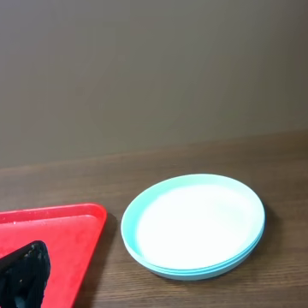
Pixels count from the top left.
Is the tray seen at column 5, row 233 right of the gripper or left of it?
Left
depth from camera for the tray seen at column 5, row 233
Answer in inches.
17 in
